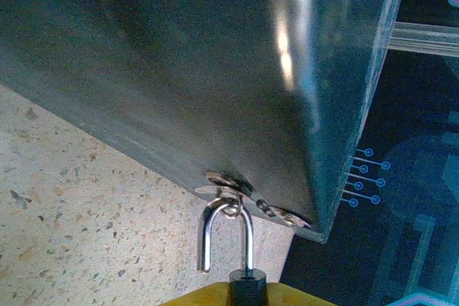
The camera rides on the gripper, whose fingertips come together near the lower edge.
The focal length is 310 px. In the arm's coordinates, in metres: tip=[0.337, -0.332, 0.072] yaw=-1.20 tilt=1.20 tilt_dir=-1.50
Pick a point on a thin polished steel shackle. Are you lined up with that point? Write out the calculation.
Thin polished steel shackle: at (247, 242)
Spot straight below the gripper: (97, 239)
Gap right in the image ≈ 0.013 m
Gap up in the image ≈ 0.011 m
Image right, in the arm's axes = (cos(yaw), sin(yaw)) = (cos(-1.20), sin(-1.20)) = (0.362, -0.932)
Image up, in the arm's axes = (-sin(yaw), cos(yaw)) = (0.932, 0.362)
Move = gap right * image right + gap up * image up = 0.013 * (0.362, -0.932) + 0.011 * (0.932, 0.362) = (0.015, -0.008) m
New position = tip + move = (0.337, -0.332) + (0.015, -0.008) = (0.352, -0.340) m
Length of the move = sqrt(0.015^2 + (-0.008)^2) = 0.017 m
Lined up (within 0.02 m)? 0.017 < 0.02, so yes
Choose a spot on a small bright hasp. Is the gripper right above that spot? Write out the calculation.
Small bright hasp: at (227, 185)
Spot straight below the gripper: (97, 239)
Gap right in the image ≈ 0.020 m
Gap up in the image ≈ 0.026 m
Image right, in the arm's axes = (cos(yaw), sin(yaw)) = (cos(-1.20), sin(-1.20)) = (0.362, -0.932)
Image up, in the arm's axes = (-sin(yaw), cos(yaw)) = (0.932, 0.362)
Move = gap right * image right + gap up * image up = 0.020 * (0.362, -0.932) + 0.026 * (0.932, 0.362) = (0.031, -0.009) m
New position = tip + move = (0.337, -0.332) + (0.031, -0.009) = (0.368, -0.341) m
Length of the move = sqrt(0.031^2 + (-0.009)^2) = 0.032 m
Lined up (within 0.02 m)? 0.032 >= 0.02, so no
